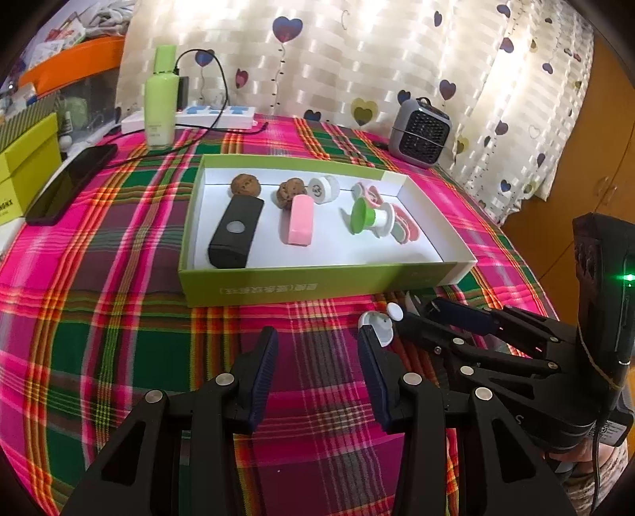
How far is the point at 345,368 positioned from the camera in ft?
0.454

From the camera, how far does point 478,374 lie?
3.35 inches

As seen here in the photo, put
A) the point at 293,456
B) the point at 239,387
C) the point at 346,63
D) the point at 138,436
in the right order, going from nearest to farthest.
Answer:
the point at 138,436
the point at 239,387
the point at 293,456
the point at 346,63

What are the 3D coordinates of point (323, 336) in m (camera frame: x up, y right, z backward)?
(-0.042, 0.004, -0.149)

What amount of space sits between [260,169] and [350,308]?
15.9 cm

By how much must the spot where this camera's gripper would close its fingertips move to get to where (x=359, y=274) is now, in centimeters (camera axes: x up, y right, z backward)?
(3.2, 2.7, -2.1)

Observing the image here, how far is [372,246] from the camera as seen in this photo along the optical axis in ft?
0.717

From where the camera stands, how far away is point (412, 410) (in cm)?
6.1

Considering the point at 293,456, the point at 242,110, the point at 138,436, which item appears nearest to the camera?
the point at 138,436

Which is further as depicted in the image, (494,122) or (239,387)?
(494,122)

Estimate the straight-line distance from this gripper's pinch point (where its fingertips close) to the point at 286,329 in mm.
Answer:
23

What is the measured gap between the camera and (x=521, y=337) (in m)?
0.123

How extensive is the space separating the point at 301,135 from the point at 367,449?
0.435 m

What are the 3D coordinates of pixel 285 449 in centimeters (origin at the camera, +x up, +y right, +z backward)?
(-9.1, -1.6, -9.9)

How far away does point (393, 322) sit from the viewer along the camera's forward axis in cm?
15.8

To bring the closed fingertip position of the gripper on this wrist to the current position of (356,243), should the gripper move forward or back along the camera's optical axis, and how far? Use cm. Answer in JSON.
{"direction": "forward", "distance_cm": 8.5}

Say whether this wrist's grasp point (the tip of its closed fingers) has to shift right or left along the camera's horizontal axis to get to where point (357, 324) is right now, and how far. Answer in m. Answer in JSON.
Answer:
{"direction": "right", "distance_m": 0.027}

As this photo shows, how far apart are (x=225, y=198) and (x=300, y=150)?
173 mm

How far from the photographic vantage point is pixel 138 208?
0.178 metres

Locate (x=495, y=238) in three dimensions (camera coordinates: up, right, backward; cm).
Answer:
(5.3, 30.1, -33.1)

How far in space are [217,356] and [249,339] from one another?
21 mm

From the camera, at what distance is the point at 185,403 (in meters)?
0.063

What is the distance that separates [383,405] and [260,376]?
0.145 ft

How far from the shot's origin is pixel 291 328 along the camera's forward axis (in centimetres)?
14.7

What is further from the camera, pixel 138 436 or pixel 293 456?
pixel 293 456

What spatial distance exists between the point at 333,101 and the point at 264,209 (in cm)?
43.5

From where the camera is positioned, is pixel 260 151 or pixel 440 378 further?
pixel 260 151
